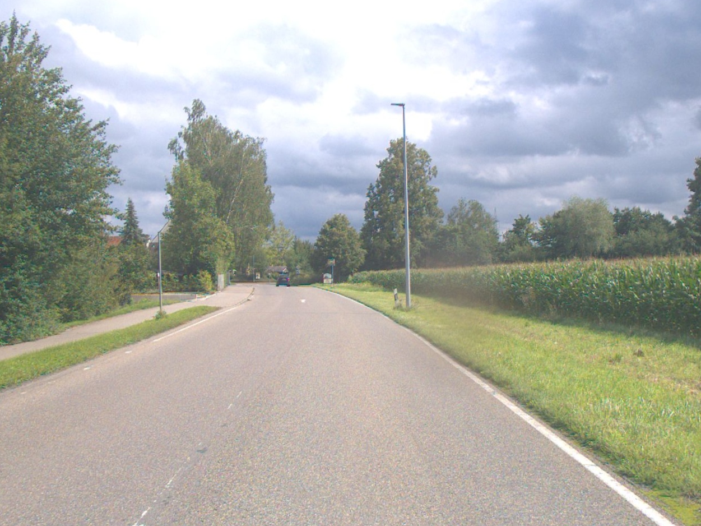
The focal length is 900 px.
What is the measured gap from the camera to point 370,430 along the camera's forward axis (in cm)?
870

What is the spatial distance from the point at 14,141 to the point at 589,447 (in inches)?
929

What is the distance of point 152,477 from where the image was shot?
22.2 feet

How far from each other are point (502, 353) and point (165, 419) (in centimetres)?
779

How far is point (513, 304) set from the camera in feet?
136

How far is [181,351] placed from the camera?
18.3m

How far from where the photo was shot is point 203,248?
70.4 metres

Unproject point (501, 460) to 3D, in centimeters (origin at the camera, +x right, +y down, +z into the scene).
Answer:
(123, 153, 738)

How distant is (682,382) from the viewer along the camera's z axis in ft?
39.4

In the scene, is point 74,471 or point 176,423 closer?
point 74,471

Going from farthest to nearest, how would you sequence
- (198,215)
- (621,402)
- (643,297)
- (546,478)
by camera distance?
1. (198,215)
2. (643,297)
3. (621,402)
4. (546,478)

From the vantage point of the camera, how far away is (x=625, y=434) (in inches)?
317

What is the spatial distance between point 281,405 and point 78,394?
310 cm

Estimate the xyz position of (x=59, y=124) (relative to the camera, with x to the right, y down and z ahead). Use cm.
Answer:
(-929, -421, 2896)

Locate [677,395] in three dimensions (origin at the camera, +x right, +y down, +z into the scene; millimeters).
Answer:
(3910, 1512, 10770)

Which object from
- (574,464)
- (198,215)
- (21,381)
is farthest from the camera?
(198,215)

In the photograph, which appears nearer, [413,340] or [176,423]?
[176,423]

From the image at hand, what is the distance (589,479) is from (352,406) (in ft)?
13.2

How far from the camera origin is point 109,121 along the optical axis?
2983 centimetres

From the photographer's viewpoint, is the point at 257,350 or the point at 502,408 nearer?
the point at 502,408

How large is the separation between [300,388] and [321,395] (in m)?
0.83

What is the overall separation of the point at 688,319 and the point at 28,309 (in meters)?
19.3

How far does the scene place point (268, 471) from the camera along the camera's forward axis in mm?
6899
